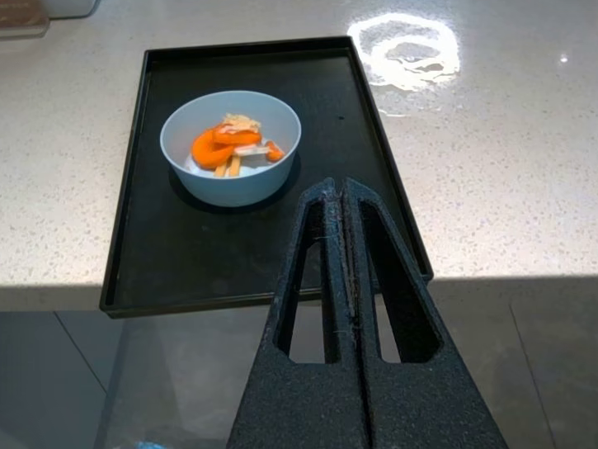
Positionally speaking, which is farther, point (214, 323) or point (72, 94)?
point (214, 323)

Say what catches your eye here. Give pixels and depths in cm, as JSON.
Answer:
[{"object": "tray", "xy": [176, 251], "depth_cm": 43.8}, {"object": "dish", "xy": [231, 147], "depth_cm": 48.7}]

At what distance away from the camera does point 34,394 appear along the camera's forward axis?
0.81m

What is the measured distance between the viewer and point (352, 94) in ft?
1.92

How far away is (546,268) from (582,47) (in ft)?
1.23

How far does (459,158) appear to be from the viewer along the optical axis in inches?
20.76

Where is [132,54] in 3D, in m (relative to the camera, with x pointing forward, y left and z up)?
(0.658, 0.206, 0.210)

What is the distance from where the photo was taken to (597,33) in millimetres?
687

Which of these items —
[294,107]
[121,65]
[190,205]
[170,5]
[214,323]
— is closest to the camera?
[190,205]

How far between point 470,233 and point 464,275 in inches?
1.83

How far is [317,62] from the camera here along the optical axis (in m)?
0.63

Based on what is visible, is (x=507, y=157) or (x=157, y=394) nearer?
(x=507, y=157)

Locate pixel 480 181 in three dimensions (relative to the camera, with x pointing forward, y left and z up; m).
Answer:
(0.505, -0.171, 0.040)

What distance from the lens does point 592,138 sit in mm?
548

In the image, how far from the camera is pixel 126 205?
0.47 metres

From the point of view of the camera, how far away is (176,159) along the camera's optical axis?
47.3 centimetres

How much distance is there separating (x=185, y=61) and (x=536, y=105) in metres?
0.40

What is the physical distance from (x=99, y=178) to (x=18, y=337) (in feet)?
1.32
